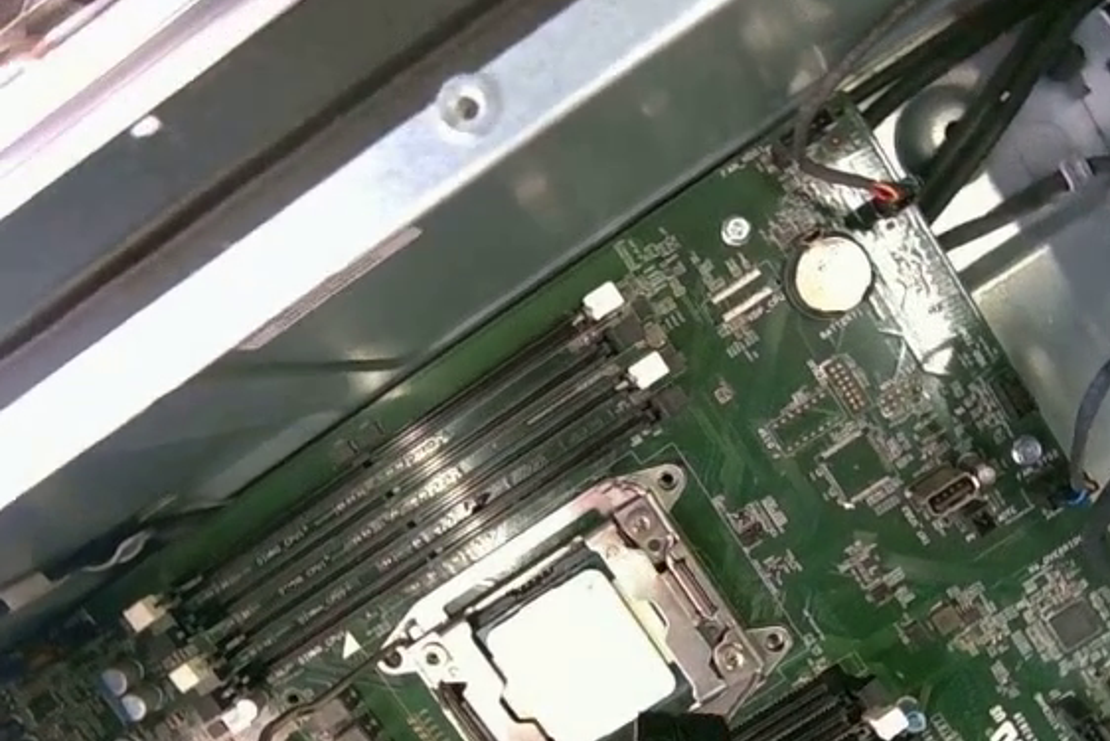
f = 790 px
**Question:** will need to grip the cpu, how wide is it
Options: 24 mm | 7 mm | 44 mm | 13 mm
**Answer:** 44 mm

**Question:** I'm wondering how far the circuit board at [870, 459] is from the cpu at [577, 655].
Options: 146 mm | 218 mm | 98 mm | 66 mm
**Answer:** 98 mm

